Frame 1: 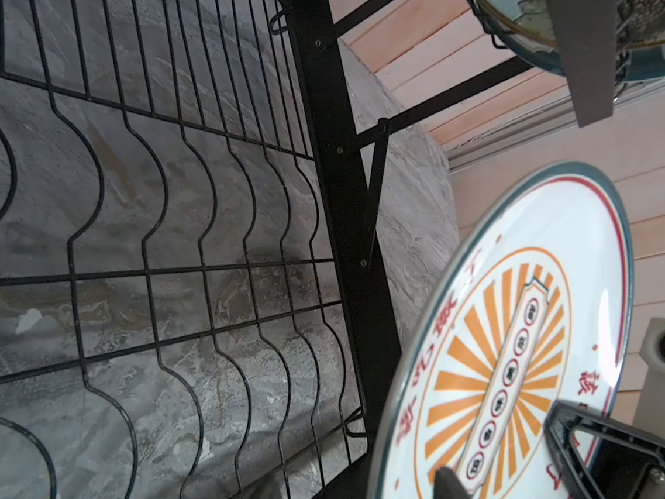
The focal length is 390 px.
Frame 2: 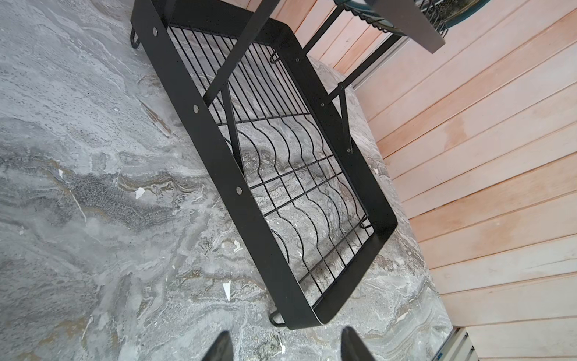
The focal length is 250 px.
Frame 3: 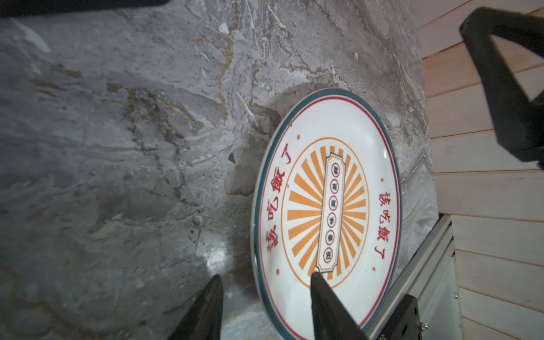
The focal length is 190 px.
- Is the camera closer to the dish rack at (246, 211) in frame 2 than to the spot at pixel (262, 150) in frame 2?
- yes
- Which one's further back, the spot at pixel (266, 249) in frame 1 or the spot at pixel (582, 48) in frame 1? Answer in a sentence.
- I'd go with the spot at pixel (266, 249) in frame 1.
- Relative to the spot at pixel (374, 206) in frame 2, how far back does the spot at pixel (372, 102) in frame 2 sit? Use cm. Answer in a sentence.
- The spot at pixel (372, 102) in frame 2 sits 34.8 cm further back.
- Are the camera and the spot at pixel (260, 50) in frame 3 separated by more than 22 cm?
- no
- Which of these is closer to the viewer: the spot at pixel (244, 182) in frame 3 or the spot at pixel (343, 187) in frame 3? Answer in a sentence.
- The spot at pixel (244, 182) in frame 3 is closest.
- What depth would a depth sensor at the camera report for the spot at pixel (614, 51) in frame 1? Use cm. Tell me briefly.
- 14.7 cm from the camera.
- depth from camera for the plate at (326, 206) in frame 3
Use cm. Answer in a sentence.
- The camera is 15.0 cm from the plate at (326, 206) in frame 3.
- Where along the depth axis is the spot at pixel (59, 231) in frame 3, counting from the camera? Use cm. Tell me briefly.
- 7.2 cm from the camera.
